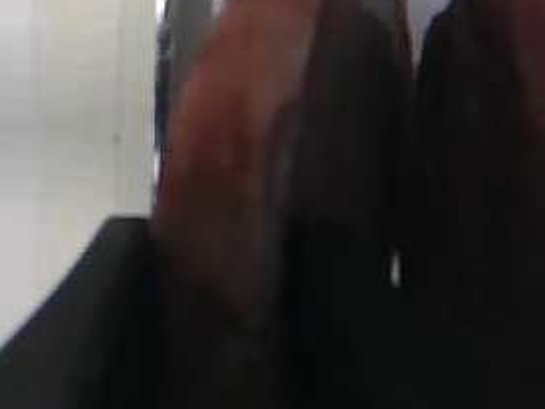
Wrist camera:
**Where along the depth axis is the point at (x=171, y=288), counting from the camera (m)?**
0.110 m

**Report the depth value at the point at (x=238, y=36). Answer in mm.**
111 mm

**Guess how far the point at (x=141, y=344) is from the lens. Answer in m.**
0.099 m

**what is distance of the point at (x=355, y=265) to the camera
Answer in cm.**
10.6 cm

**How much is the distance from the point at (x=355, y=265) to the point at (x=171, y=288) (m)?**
0.021 m

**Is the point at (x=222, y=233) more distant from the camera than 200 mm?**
no

